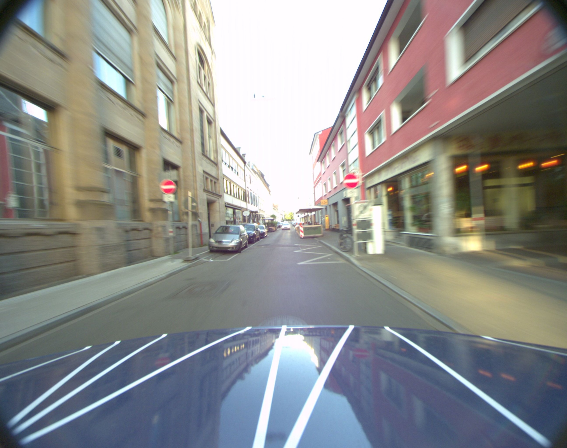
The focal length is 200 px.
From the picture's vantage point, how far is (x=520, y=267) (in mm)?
4987

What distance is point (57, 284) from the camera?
5780mm

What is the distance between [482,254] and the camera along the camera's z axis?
20.8 feet

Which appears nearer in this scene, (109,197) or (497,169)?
(109,197)

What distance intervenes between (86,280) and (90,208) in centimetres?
228

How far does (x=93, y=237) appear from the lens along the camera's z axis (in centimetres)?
638

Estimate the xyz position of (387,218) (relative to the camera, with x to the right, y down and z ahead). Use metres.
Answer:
(5.42, -0.41, 10.48)

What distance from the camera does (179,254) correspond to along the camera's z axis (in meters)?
11.0

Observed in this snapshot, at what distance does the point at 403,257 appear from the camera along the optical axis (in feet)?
23.9

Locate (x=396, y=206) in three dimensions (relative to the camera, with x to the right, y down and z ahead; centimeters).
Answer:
(715, -126, 1270)

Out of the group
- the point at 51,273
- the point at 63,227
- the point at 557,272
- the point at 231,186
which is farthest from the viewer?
the point at 231,186

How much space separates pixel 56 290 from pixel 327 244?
11.8m

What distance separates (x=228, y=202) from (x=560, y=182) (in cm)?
2448

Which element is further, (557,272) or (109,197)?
(109,197)

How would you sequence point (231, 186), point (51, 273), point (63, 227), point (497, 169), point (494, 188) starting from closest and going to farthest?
point (51, 273) → point (63, 227) → point (497, 169) → point (494, 188) → point (231, 186)

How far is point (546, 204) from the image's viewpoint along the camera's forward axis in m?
11.7

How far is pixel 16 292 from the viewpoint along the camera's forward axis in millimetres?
4936

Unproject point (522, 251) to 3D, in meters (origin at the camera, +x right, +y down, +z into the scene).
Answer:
(7.53, 0.80, 6.30)

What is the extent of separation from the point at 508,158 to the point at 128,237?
1396cm

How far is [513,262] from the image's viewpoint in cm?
534

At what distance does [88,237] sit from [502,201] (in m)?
13.5

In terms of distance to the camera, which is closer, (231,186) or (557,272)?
(557,272)

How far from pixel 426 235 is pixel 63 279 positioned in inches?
472
